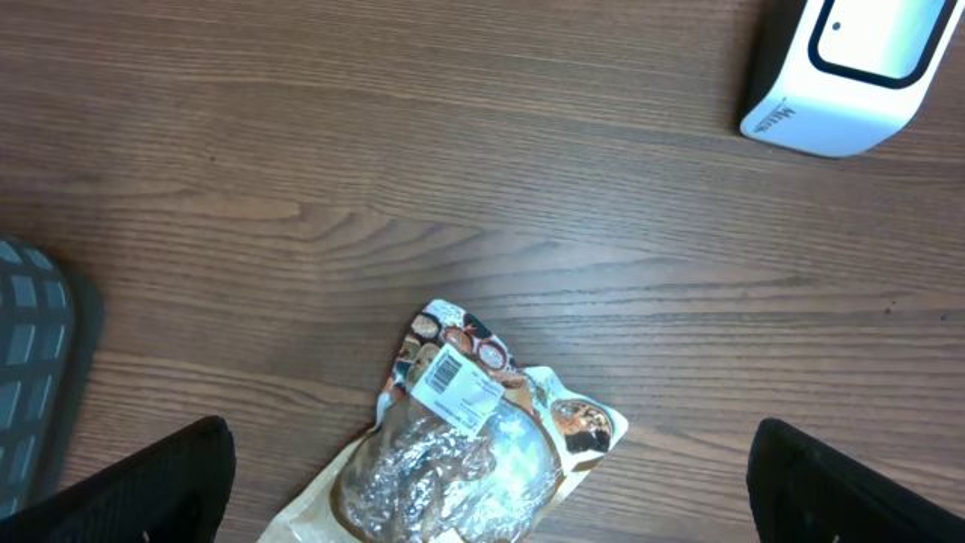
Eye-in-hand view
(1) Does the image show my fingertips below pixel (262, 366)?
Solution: Yes.
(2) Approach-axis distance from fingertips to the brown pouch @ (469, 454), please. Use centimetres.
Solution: The brown pouch @ (469, 454): 15.4 cm.
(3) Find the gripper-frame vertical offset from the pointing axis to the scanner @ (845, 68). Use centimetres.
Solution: You'd move 5.4 cm up.
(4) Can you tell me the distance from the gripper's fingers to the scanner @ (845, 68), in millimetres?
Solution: Around 339 mm, I'd say.
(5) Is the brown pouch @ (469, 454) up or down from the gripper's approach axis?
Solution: Shift down.
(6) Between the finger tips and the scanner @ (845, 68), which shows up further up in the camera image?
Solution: The scanner @ (845, 68) is further up in the camera image.
